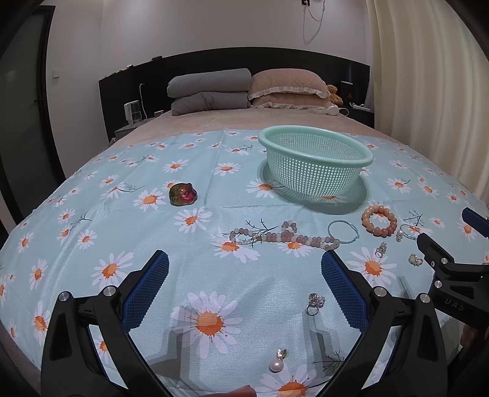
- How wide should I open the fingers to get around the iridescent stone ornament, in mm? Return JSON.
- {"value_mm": 46}
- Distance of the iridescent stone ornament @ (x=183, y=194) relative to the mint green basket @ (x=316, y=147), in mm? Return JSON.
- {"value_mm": 298}
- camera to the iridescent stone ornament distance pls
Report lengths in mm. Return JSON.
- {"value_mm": 284}
